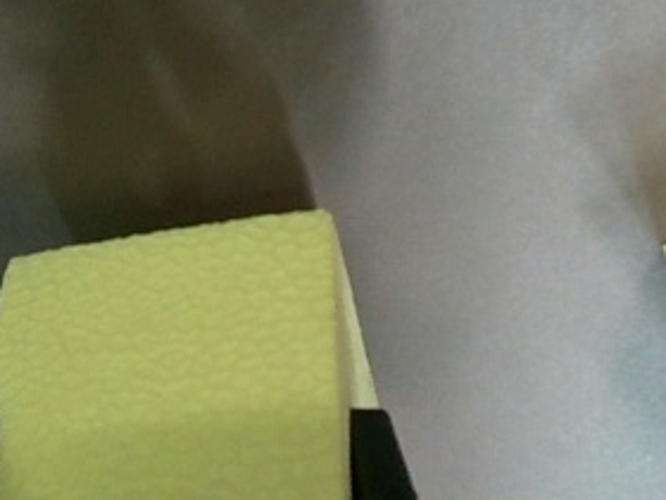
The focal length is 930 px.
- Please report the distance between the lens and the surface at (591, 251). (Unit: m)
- From the lens, the surface at (591, 251) is about 0.185 m away.
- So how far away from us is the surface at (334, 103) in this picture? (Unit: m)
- The range from the camera to the surface at (334, 103) is 0.155 m.
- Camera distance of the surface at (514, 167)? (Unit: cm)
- In camera coordinates, the surface at (514, 167) has a depth of 16.8 cm.
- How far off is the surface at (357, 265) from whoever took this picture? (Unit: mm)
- In camera coordinates, the surface at (357, 265) has a depth of 183 mm.
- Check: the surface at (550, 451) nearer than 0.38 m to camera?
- Yes
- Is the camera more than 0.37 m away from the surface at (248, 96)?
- No
